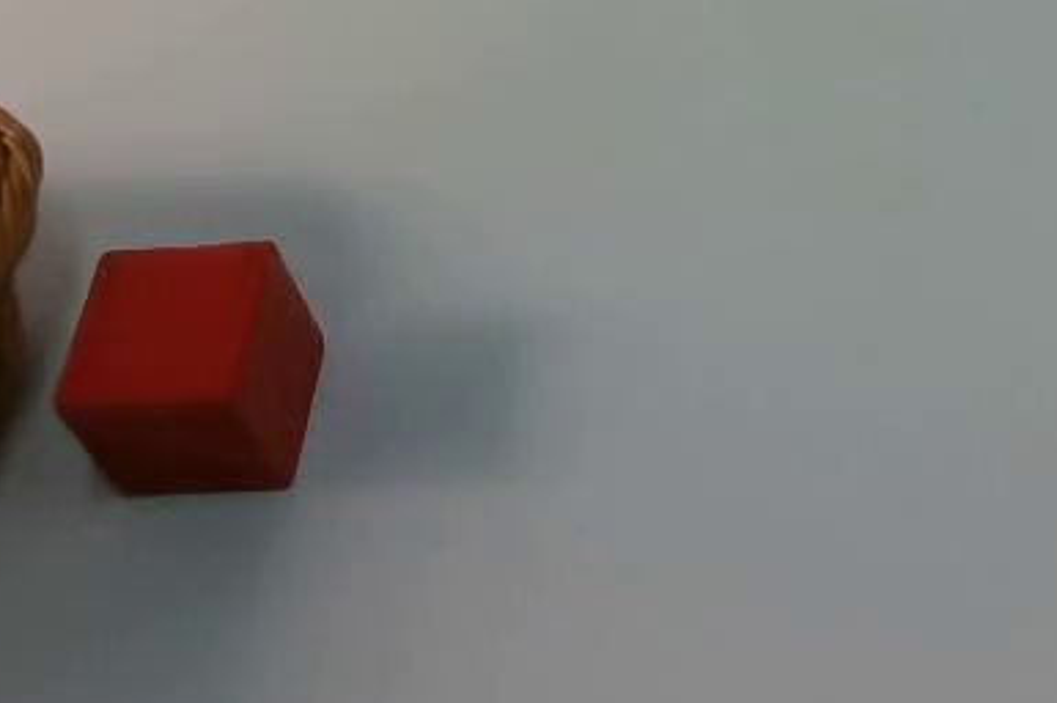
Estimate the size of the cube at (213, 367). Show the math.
Actual size ≈ 7.2 cm
Endpoints: (60, 374), (323, 363)
Size in pixels = √((323 - 60)² + (374 - 363)²) = 263 px
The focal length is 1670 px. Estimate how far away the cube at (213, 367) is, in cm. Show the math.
Depth = focal length · actual size / size in pixels = 1670 · 7.2 / 263 = 45.7 cm
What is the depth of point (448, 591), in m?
0.432
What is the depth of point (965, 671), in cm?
39.8
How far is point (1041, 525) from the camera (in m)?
0.420
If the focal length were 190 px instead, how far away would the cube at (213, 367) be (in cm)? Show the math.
Depth = focal length · actual size / size in pixels = 190 · 7.2 / 263 = 5.2 cm
